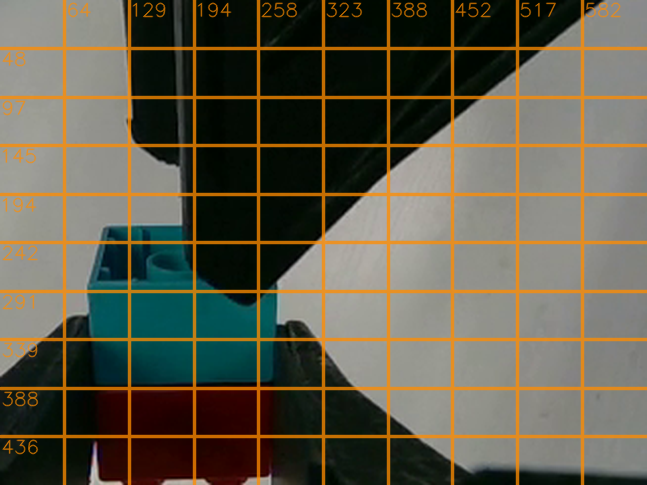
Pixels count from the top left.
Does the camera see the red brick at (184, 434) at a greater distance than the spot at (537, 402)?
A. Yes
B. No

B

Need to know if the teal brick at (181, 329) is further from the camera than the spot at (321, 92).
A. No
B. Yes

B

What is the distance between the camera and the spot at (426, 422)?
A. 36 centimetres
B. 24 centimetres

A

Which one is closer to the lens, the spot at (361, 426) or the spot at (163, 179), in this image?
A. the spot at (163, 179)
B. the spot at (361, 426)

B

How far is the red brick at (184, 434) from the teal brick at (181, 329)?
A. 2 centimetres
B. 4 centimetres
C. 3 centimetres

A

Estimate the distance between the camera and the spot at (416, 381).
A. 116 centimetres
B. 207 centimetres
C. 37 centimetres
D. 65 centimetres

C

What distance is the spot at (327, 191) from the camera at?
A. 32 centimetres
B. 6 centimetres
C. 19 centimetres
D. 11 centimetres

D

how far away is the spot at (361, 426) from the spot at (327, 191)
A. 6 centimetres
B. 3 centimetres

B

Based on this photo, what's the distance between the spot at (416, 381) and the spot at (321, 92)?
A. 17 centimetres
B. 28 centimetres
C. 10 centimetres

B

